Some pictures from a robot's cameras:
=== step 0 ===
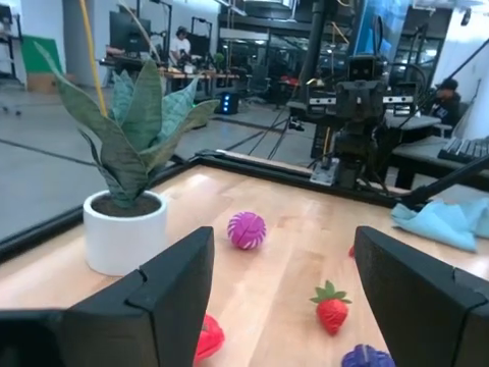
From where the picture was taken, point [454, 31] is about 382 centimeters away.
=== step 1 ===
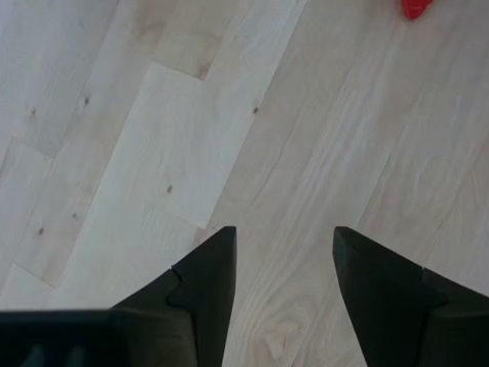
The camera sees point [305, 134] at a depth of 22 centimeters.
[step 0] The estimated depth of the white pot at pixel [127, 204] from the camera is 39 centimeters.
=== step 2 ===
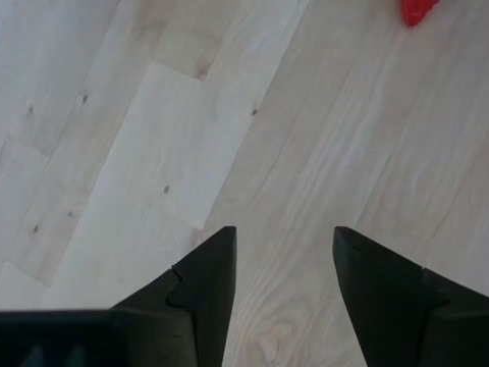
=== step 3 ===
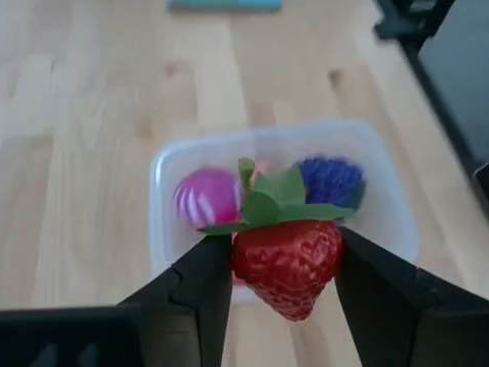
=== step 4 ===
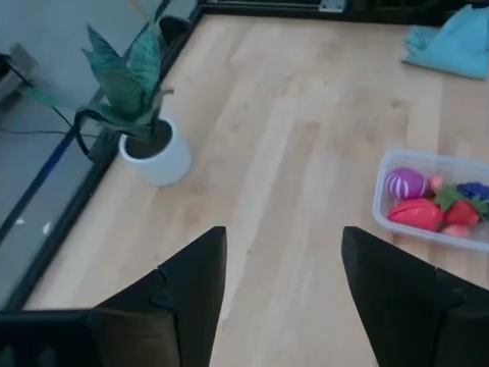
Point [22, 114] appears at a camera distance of 181 centimeters.
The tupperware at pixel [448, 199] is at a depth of 42 centimeters.
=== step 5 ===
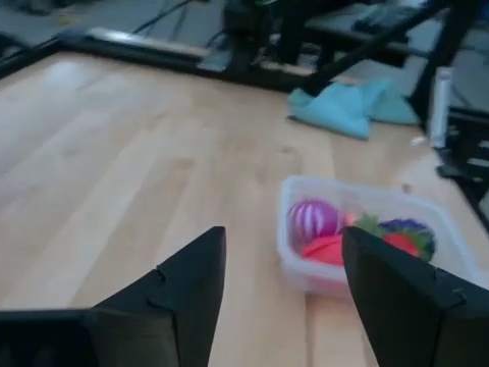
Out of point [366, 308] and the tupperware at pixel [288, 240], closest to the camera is point [366, 308].
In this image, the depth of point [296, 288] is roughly 29 centimeters.
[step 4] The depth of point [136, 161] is 51 centimeters.
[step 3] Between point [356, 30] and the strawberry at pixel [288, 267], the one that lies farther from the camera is point [356, 30].
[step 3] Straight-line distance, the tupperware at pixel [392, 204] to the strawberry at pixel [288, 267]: 17 centimeters.
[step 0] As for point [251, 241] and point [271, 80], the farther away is point [271, 80].
